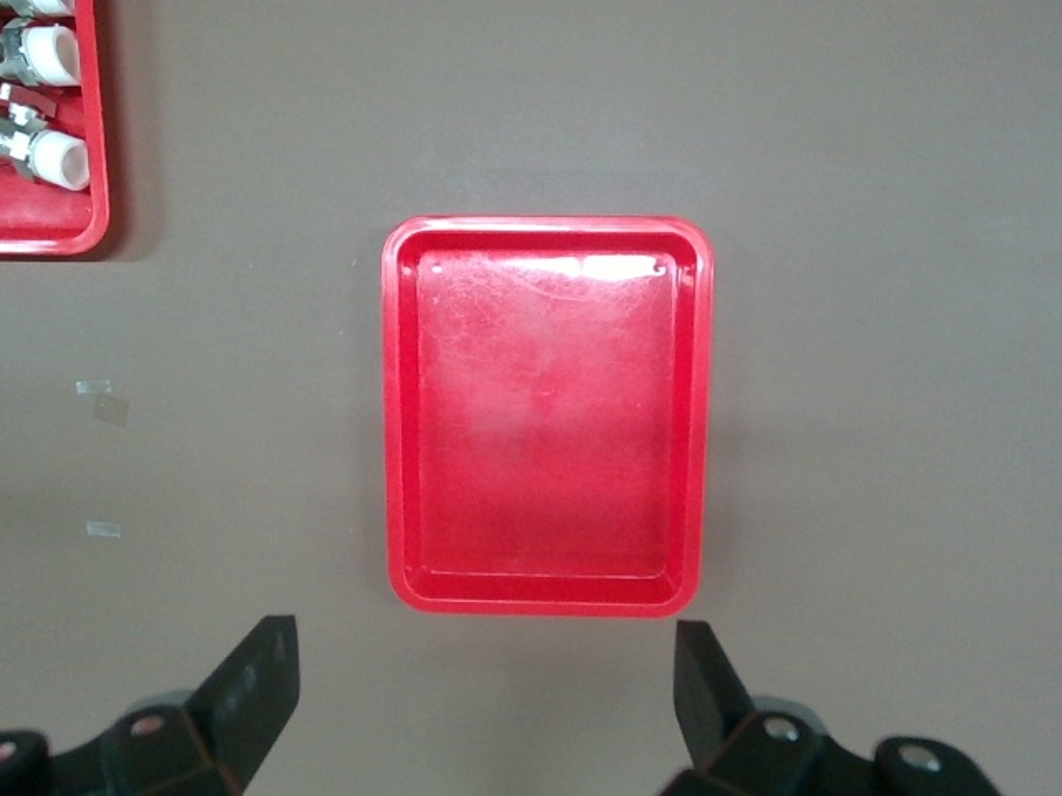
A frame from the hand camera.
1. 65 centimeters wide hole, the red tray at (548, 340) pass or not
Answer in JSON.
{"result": true}
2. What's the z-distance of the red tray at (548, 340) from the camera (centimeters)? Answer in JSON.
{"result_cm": 54.7}
